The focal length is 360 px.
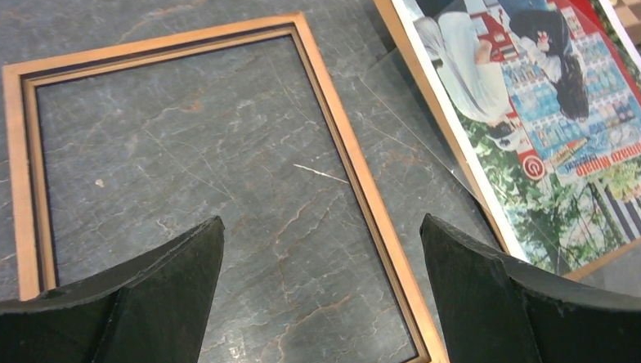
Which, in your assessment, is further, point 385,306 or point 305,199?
point 305,199

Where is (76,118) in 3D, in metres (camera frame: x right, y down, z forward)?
(-0.266, -0.068, 0.387)

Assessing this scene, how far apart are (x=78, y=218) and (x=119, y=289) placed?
337mm

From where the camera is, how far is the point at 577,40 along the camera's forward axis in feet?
1.465

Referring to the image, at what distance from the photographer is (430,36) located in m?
0.420

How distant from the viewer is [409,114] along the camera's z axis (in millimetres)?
430

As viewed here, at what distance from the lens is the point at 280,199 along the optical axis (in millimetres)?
377

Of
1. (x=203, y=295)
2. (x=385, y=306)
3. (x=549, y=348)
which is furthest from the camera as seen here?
(x=385, y=306)

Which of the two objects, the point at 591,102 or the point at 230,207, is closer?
the point at 230,207

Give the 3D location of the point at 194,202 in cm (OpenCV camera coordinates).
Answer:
(-13.0, 2.1, 36.7)

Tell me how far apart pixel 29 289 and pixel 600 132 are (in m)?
0.625

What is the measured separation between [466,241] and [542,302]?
0.044 m

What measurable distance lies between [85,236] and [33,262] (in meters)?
0.043

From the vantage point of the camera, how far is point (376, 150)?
0.409 meters

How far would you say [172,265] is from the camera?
0.099 metres

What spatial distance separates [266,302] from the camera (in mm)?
339

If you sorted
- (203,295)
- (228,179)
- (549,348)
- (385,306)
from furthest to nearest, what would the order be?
(228,179)
(385,306)
(203,295)
(549,348)

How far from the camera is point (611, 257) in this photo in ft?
1.264

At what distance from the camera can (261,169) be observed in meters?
0.387

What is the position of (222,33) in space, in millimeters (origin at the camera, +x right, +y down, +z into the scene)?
(-119, -180, 432)

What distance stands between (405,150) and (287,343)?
0.242 meters

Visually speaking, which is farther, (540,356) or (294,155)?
(294,155)

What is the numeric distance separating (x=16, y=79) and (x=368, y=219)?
0.403 meters
